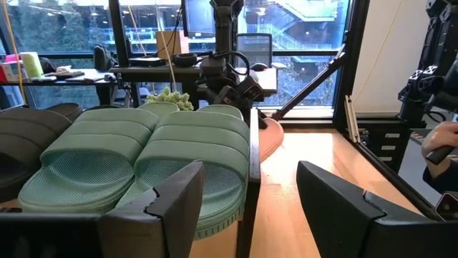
How far does the hand have to reach forward to get level with the green slides at (144, 165), in cm? About 8.6 centimeters
lateral delta fingertips to the green slides at (144, 165)
Give it in cm. Left: 8.8 centimeters
